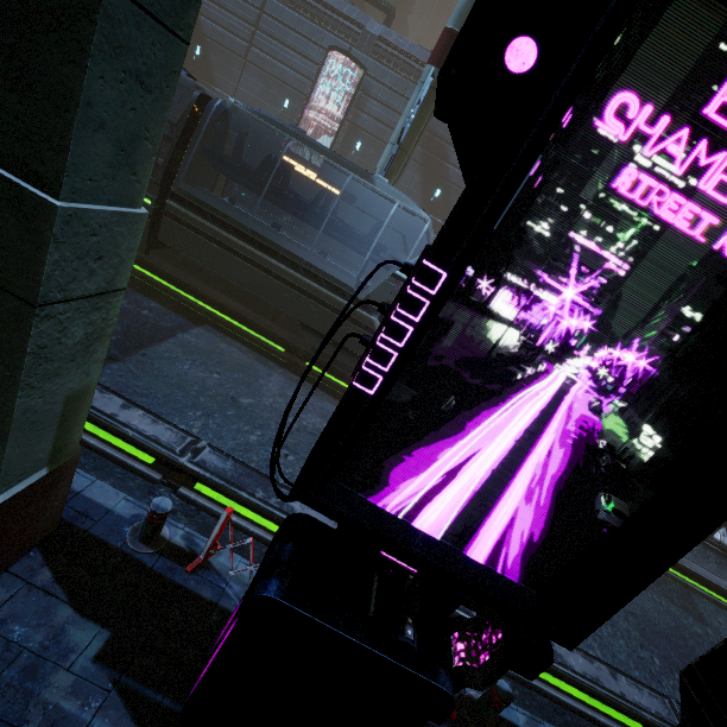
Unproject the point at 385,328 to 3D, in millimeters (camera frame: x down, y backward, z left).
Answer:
(-177, -1937, -112)

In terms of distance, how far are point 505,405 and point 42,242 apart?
9.14 ft

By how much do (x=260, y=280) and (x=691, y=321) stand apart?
10658mm

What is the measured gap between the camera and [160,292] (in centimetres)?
1244

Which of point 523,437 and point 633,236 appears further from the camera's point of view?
point 523,437

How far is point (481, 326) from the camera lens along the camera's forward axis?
186 centimetres

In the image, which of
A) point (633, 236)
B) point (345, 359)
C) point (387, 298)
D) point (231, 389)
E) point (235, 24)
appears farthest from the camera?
point (235, 24)

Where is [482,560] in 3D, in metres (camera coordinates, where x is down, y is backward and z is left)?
(1.19, -2.30, -0.72)

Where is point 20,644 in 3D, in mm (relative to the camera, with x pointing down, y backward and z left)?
(2414, -3296, 2942)

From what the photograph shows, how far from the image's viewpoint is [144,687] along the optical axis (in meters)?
3.45

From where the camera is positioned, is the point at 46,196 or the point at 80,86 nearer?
the point at 80,86

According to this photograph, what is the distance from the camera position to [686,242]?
162 cm

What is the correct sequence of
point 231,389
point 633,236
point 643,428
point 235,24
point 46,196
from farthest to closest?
point 235,24, point 231,389, point 46,196, point 643,428, point 633,236

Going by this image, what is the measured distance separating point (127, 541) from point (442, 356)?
449cm

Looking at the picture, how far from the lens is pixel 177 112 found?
26.2 meters

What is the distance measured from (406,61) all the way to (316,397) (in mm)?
23714

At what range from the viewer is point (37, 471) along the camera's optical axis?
328cm

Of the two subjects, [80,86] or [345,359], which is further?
[345,359]

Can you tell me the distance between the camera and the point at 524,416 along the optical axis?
6.48 ft

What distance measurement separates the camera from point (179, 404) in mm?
8437

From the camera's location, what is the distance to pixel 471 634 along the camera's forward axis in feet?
9.43

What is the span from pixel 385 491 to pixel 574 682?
727 centimetres

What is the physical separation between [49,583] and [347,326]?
335 inches
